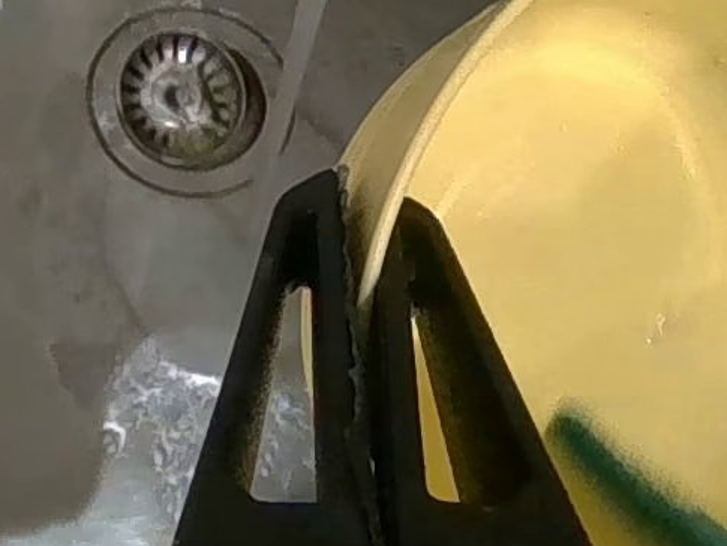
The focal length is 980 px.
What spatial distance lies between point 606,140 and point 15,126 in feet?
1.384

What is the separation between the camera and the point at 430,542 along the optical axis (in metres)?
0.084

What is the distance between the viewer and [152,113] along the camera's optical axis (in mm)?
547

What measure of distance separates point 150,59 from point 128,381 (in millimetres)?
188

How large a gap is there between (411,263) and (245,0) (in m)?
0.494

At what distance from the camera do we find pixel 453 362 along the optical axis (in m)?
0.109

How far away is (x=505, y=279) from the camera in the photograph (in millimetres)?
176

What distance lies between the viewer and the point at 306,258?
0.120m

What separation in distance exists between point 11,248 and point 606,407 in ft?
1.301

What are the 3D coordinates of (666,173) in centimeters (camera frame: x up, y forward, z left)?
(1.8, 18.1, -5.3)

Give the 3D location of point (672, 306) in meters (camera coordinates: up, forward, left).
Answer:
(-0.006, 0.184, -0.055)

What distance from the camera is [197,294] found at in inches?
20.53

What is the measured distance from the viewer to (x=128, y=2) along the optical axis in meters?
0.563

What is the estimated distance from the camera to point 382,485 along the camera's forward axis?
0.091 m

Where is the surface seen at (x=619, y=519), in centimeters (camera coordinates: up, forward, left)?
(-4.2, 17.3, -4.3)

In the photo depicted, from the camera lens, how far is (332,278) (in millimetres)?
111
